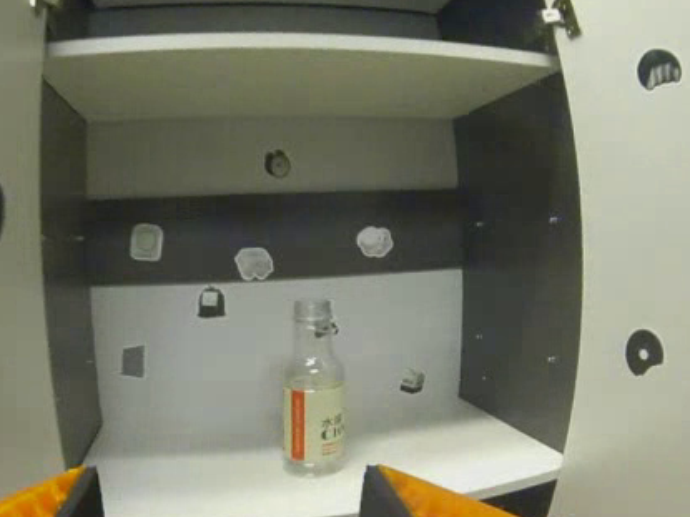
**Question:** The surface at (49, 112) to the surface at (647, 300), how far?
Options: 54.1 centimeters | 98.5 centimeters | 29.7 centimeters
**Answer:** 54.1 centimeters

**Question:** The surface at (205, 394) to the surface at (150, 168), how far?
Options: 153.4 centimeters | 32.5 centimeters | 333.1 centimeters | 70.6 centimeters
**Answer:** 32.5 centimeters

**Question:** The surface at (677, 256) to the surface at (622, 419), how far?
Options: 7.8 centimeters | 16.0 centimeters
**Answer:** 16.0 centimeters

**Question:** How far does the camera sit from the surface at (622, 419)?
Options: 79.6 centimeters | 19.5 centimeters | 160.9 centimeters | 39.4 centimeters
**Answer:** 39.4 centimeters

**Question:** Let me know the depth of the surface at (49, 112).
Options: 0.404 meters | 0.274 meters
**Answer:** 0.404 meters

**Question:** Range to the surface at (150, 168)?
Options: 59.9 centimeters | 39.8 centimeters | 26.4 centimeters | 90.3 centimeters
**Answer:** 59.9 centimeters

